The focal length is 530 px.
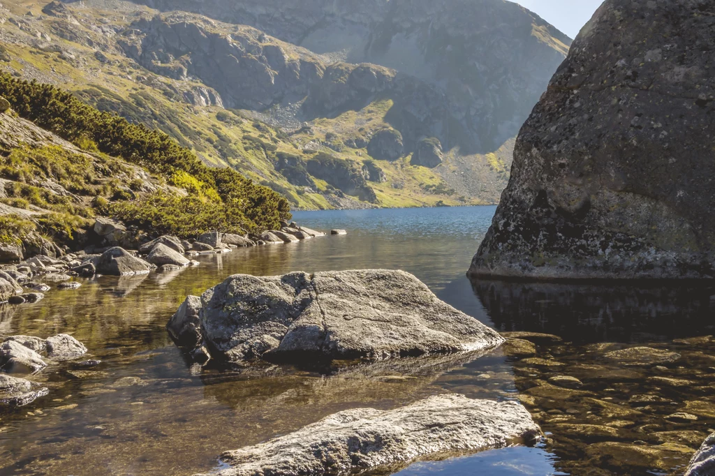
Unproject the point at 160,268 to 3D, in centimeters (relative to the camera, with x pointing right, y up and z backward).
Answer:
(-1298, -201, -3506)

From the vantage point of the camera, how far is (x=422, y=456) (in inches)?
279

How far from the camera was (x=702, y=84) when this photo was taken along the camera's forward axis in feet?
75.4

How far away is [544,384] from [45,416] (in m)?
8.90

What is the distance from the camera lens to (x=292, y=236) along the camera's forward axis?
65750mm

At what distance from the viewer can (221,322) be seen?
44.3ft

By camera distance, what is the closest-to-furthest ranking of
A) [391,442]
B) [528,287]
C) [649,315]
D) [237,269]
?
[391,442], [649,315], [528,287], [237,269]

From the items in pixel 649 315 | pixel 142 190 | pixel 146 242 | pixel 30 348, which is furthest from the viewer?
pixel 142 190

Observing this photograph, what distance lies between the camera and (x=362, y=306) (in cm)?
1368

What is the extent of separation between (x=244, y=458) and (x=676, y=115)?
23.6m

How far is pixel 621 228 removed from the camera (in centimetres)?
2341

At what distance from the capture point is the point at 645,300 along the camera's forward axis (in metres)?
19.2

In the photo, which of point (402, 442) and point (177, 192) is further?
point (177, 192)

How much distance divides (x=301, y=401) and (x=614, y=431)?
515 centimetres

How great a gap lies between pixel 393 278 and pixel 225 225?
148 ft

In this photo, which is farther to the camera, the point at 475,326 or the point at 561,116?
the point at 561,116

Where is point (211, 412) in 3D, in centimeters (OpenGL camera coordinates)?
(-250, -301, -913)

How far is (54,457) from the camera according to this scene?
7379 mm

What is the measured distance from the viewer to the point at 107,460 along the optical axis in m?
7.26

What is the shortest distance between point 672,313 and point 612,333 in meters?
3.91

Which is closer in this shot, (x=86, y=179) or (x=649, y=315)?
(x=649, y=315)

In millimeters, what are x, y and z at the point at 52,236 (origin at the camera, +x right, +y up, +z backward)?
(-21245, 73, -36938)

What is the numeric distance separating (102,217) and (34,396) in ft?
120
